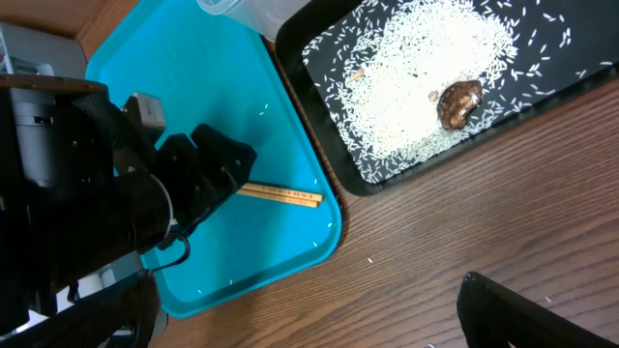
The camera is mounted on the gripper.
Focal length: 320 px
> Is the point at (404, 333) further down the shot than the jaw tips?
yes
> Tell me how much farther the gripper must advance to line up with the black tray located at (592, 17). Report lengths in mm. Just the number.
190
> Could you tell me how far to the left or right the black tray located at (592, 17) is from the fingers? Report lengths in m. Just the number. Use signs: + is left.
-0.21
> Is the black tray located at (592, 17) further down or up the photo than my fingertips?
up
